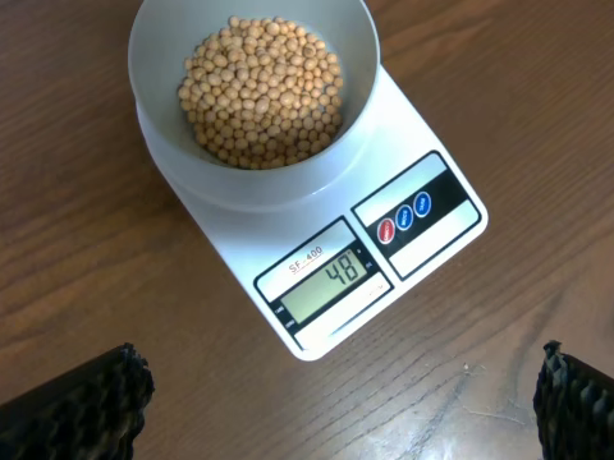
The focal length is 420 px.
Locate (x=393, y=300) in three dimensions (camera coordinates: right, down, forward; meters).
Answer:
(0.053, 0.043, 0.250)

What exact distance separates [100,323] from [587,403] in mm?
264

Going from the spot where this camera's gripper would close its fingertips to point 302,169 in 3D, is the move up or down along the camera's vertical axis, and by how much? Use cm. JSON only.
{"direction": "up", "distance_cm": 6.6}

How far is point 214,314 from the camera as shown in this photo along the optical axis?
0.872 feet

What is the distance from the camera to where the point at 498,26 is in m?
0.291

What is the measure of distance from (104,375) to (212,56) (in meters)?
0.191

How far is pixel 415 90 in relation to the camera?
0.935ft

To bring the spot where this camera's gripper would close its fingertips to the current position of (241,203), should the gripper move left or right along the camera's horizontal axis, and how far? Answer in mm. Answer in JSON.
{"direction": "left", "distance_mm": 42}

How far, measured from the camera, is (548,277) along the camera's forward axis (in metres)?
0.265

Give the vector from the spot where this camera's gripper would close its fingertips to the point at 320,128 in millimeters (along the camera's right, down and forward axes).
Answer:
(0, -91, 140)

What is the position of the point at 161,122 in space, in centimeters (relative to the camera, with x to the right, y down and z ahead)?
(-7.0, -5.3, 20.9)

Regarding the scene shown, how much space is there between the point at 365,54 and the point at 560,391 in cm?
18.1

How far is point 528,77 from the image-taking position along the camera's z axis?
0.285 meters

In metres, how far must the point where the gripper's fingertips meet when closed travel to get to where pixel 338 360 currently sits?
0.173

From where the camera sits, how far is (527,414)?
25.3 centimetres

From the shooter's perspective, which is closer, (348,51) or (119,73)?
(348,51)

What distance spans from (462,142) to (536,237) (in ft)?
0.270

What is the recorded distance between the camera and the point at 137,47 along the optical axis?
203mm

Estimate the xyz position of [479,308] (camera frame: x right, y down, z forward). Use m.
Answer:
(0.113, 0.052, 0.263)

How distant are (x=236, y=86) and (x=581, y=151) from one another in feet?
0.784

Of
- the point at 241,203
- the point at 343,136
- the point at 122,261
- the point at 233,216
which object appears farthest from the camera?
the point at 122,261

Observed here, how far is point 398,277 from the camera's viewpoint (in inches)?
9.89

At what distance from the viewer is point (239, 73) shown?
0.737 feet

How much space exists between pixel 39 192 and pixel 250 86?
0.158m

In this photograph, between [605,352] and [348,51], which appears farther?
[605,352]

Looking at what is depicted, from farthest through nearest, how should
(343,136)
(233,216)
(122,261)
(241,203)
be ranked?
(122,261) > (233,216) > (241,203) > (343,136)

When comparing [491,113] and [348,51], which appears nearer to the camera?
[348,51]
